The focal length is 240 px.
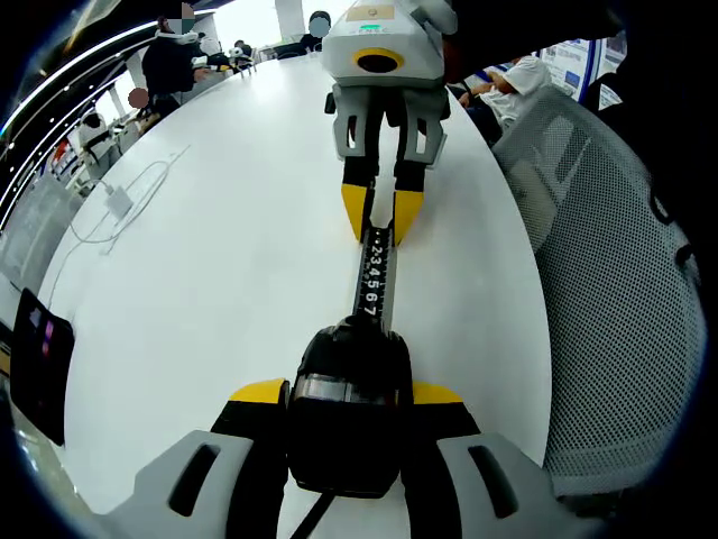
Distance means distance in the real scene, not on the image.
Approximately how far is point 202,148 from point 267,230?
327mm

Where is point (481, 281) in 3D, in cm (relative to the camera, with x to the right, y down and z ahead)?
(10.8, 0.6, 18.0)

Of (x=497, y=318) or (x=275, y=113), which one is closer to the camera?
(x=497, y=318)

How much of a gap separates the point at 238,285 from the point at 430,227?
181mm

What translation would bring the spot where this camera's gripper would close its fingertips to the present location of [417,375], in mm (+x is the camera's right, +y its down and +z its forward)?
(40, 10, 31)

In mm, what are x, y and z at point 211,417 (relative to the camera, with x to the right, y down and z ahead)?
(-108, 108, 133)

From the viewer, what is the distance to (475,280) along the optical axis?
0.181 meters

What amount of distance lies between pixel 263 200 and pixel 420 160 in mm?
175

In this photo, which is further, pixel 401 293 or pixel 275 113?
pixel 275 113

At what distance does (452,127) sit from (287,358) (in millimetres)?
405

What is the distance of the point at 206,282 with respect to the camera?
19.4 centimetres

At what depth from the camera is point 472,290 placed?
17.7cm

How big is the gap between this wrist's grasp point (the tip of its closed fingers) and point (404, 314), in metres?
0.071

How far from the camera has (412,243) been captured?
0.666 feet

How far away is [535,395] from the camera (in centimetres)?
12.8

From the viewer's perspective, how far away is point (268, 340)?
0.166 metres

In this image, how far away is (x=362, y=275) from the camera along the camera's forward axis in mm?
181

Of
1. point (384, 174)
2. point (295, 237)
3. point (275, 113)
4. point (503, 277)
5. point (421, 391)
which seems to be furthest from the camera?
point (275, 113)

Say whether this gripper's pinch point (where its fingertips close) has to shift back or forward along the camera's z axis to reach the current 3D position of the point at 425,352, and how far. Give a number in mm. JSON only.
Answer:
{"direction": "forward", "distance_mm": 40}

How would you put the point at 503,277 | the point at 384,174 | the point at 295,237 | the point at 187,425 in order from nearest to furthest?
1. the point at 187,425
2. the point at 503,277
3. the point at 295,237
4. the point at 384,174

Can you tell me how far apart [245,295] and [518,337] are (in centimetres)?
22.9

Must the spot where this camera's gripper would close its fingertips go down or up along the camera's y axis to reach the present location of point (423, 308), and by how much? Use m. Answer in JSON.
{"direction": "up", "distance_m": 0.033}

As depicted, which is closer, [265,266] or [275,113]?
[265,266]

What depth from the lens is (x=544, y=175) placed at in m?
0.205

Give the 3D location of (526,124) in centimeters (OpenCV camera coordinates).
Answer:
(24.1, -20.9, 21.4)

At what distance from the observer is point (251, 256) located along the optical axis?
0.206 m

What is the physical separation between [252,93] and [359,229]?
0.718 m
